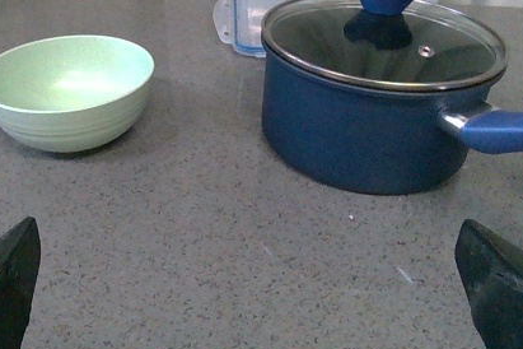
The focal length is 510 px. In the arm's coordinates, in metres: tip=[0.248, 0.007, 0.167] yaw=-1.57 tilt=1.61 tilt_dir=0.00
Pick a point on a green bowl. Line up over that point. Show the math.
Green bowl: at (65, 92)
Where the gripper would land: below the picture
Gap right in the picture ≈ -0.126 m
Gap up in the picture ≈ 0.323 m
Picture right, in the arm's axes = (cos(yaw), sin(yaw)) = (cos(-1.57), sin(-1.57)) = (0.001, -1.000)
Picture up, in the arm's axes = (-sin(yaw), cos(yaw)) = (1.000, 0.001)
Move = gap right · picture right + gap up · picture up = -0.126 · (0.001, -1.000) + 0.323 · (1.000, 0.001) = (0.323, 0.126) m
Target = tip + move = (0.248, 0.007) + (0.323, 0.126) = (0.571, 0.133) m
Length of the move = √(0.323² + 0.126²) = 0.347 m
Lined up already (within 0.02 m)? 0.347 ≥ 0.02, so no
